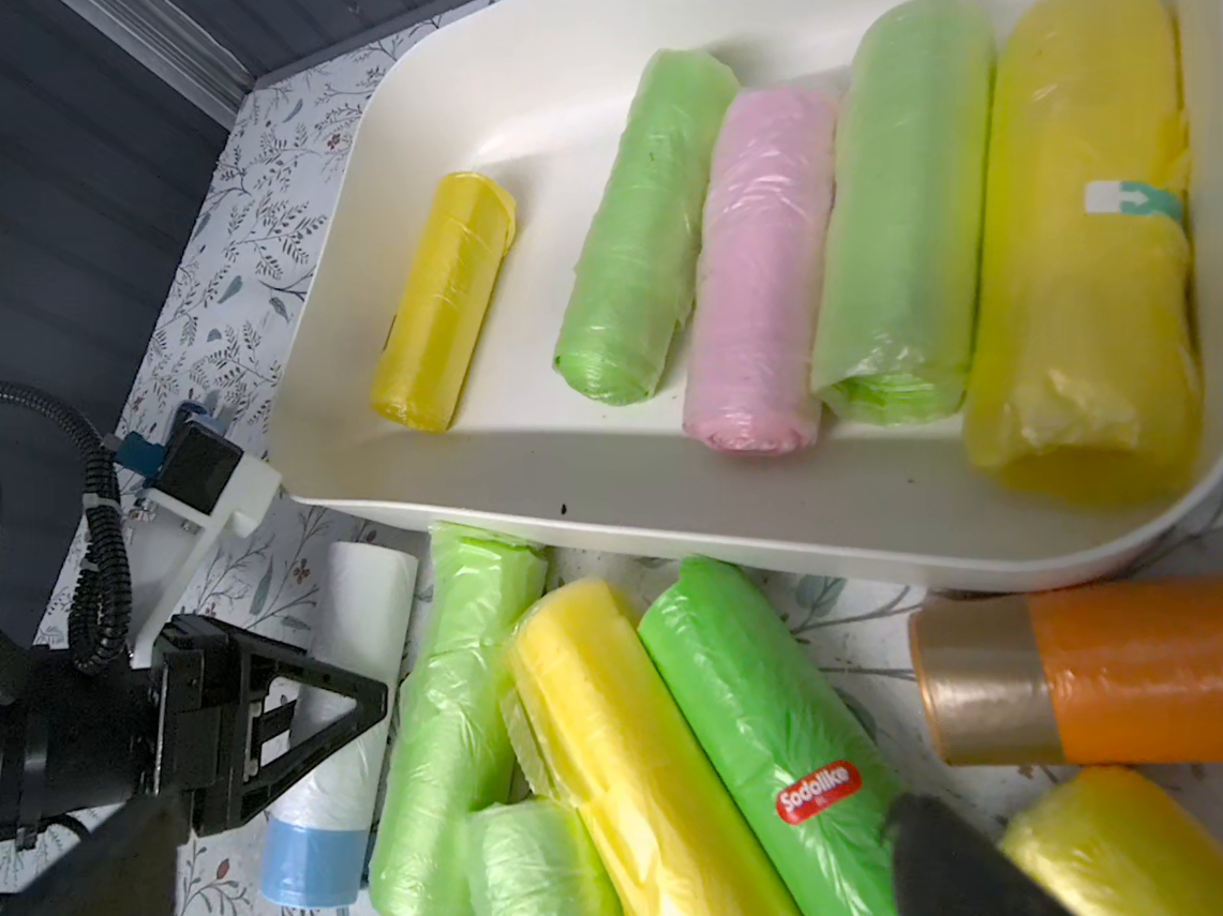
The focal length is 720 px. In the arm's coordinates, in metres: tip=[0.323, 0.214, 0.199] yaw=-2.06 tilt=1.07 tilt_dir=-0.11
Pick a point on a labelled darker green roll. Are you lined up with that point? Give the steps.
Labelled darker green roll: pixel (811, 781)
Spot straight below the gripper: (831, 842)
Gap right in the picture: about -0.003 m
Gap up in the picture: about 0.014 m
Picture right, in the arm's axes = (cos(yaw), sin(yaw)) = (cos(-2.06), sin(-2.06)) = (-0.470, -0.883)
Picture up, in the arm's axes = (-sin(yaw), cos(yaw)) = (0.883, -0.470)
Move = gap right * picture right + gap up * picture up = -0.003 * (-0.470, -0.883) + 0.014 * (0.883, -0.470) = (0.014, -0.004) m
New position = tip + move = (0.323, 0.214) + (0.014, -0.004) = (0.337, 0.210) m
Length of the move = sqrt(0.014^2 + (-0.004)^2) = 0.015 m
Lined up (within 0.02 m)? 0.015 < 0.02, so yes
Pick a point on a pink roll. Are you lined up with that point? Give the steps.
Pink roll: pixel (755, 410)
Spot straight below the gripper: (831, 842)
Gap right in the picture: about -0.002 m
Gap up in the picture: about 0.125 m
Picture right, in the arm's axes = (cos(yaw), sin(yaw)) = (cos(-2.06), sin(-2.06)) = (-0.470, -0.883)
Picture up, in the arm's axes = (-sin(yaw), cos(yaw)) = (0.883, -0.470)
Move = gap right * picture right + gap up * picture up = -0.002 * (-0.470, -0.883) + 0.125 * (0.883, -0.470) = (0.111, -0.057) m
New position = tip + move = (0.323, 0.214) + (0.111, -0.057) = (0.434, 0.157) m
Length of the move = sqrt(0.111^2 + (-0.057)^2) = 0.125 m
Lined up (within 0.02 m)? 0.125 >= 0.02, so no
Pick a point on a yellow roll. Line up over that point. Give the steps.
Yellow roll: pixel (418, 379)
Spot straight below the gripper: (831, 842)
Gap right in the picture: about -0.166 m
Gap up in the picture: about 0.191 m
Picture right, in the arm's axes = (cos(yaw), sin(yaw)) = (cos(-2.06), sin(-2.06)) = (-0.470, -0.883)
Picture up, in the arm's axes = (-sin(yaw), cos(yaw)) = (0.883, -0.470)
Move = gap right * picture right + gap up * picture up = -0.166 * (-0.470, -0.883) + 0.191 * (0.883, -0.470) = (0.247, 0.057) m
New position = tip + move = (0.323, 0.214) + (0.247, 0.057) = (0.570, 0.271) m
Length of the move = sqrt(0.247^2 + 0.057^2) = 0.253 m
Lined up already (within 0.02 m)? 0.253 >= 0.02, so no
